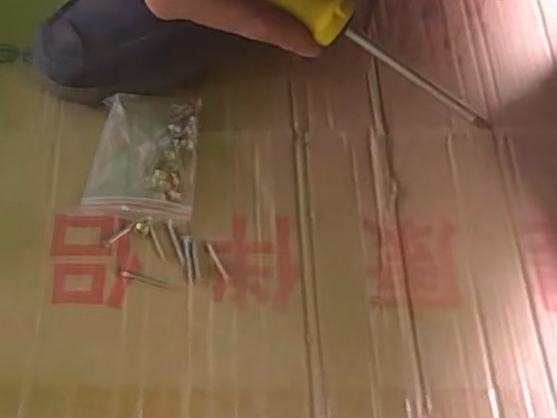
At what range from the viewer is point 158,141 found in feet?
1.33

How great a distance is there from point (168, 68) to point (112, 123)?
0.06 m

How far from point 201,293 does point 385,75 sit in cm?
20.3

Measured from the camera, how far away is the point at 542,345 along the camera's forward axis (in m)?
0.37

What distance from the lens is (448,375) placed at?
1.170 feet

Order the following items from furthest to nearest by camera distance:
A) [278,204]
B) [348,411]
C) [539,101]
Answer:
1. [539,101]
2. [278,204]
3. [348,411]

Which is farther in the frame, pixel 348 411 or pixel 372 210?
pixel 372 210

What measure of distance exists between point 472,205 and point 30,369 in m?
0.28

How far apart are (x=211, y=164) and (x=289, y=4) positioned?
0.11 meters

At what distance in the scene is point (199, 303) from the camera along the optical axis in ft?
1.18

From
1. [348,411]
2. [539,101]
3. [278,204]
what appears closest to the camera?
[348,411]

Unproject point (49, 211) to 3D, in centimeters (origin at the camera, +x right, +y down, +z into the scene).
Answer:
(-14.6, 0.1, 38.0)

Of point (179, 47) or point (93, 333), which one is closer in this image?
point (93, 333)

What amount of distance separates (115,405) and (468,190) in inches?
9.97

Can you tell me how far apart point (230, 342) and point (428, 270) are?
12.7cm

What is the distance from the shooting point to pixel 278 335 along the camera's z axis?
0.35m

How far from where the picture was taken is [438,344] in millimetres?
366

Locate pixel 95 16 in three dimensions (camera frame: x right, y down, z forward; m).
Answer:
(-0.124, -0.130, 0.416)

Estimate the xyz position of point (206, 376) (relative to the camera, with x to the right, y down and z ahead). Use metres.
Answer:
(-0.040, 0.093, 0.337)

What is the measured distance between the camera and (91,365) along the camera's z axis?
13.13 inches

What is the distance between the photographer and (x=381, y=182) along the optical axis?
416mm

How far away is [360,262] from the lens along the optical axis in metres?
0.39
